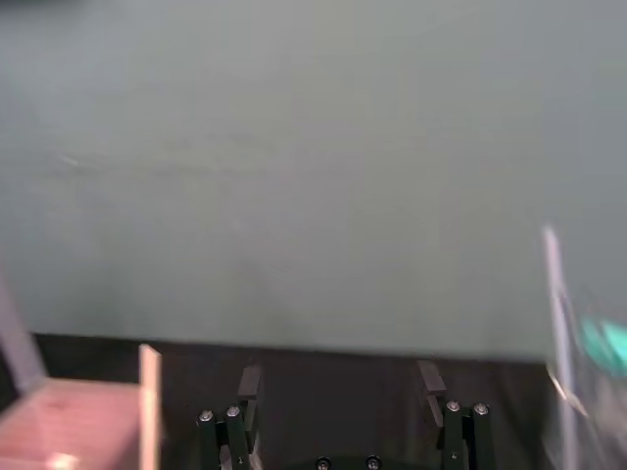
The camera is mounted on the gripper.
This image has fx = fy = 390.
<question>what is distance between the surface at column 167, row 391 and the surface at column 228, row 156
In cm, please. Answer in a sentence.</question>
<answer>The actual distance between the surface at column 167, row 391 and the surface at column 228, row 156 is close to 40.9 cm.</answer>
<question>What is the depth value of the surface at column 167, row 391, in cm? Answer in a sentence.</question>
<answer>From where the picture was taken, the surface at column 167, row 391 is about 41.7 cm away.</answer>
<question>How far away from the viewer does the surface at column 17, row 393 sit, in cm? Answer in a sentence.</question>
<answer>The surface at column 17, row 393 is at a depth of 43.0 cm.</answer>
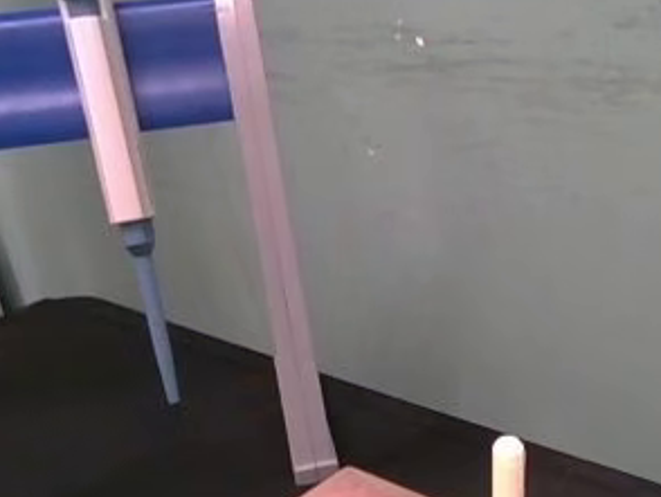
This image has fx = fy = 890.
<question>what is distance between the surface at column 333, row 419 and the surface at column 655, row 385
In cm, please. Answer in a sentence.</question>
<answer>The actual distance between the surface at column 333, row 419 and the surface at column 655, row 385 is close to 34.2 cm.</answer>
<question>What is the depth value of the surface at column 264, row 30, in cm? Answer in a sentence.</question>
<answer>From where the picture was taken, the surface at column 264, row 30 is about 100.3 cm away.</answer>
<question>How far away from the viewer does the surface at column 426, row 1 sit, in cm? Answer in a sentence.</question>
<answer>The surface at column 426, row 1 is at a depth of 82.8 cm.</answer>
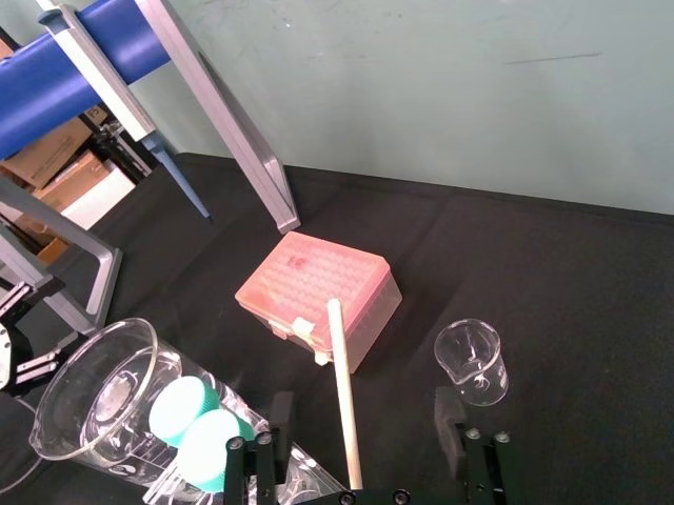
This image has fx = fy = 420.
<question>what is distance between the surface at column 64, row 244 and the surface at column 28, row 361
In cm, please. Answer in a sentence.</question>
<answer>The actual distance between the surface at column 64, row 244 and the surface at column 28, row 361 is close to 193.4 cm.</answer>
<question>What is the depth value of the surface at column 160, row 309, in cm? Answer in a sentence.</question>
<answer>From where the picture was taken, the surface at column 160, row 309 is about 49.6 cm away.</answer>
<question>How far away from the viewer does the surface at column 613, row 138 sit, in cm? Answer in a sentence.</question>
<answer>The surface at column 613, row 138 is at a depth of 57.3 cm.</answer>
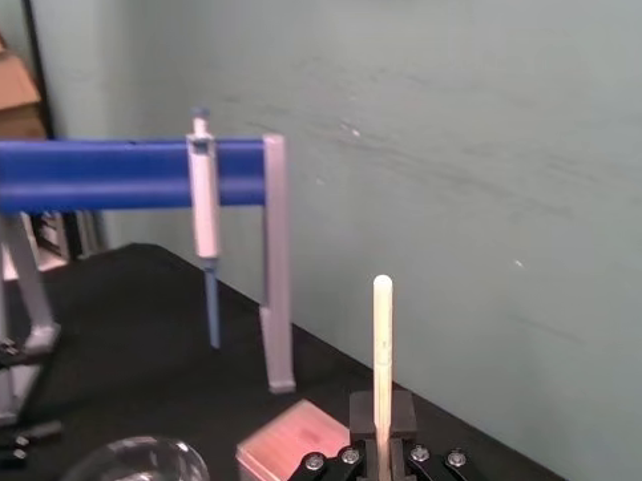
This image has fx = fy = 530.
<question>what is distance between the surface at column 538, row 185 and the surface at column 463, row 239
In cm, please. Answer in a sentence.</question>
<answer>The actual distance between the surface at column 538, row 185 and the surface at column 463, row 239 is close to 15.4 cm.</answer>
<question>What is the depth value of the surface at column 378, row 258, in cm? Answer in a sentence.</question>
<answer>From where the picture was taken, the surface at column 378, row 258 is about 95.1 cm away.</answer>
<question>How far away from the viewer does the surface at column 463, row 239 sit, in cm? Answer in a sentence.</question>
<answer>The surface at column 463, row 239 is at a depth of 81.2 cm.</answer>
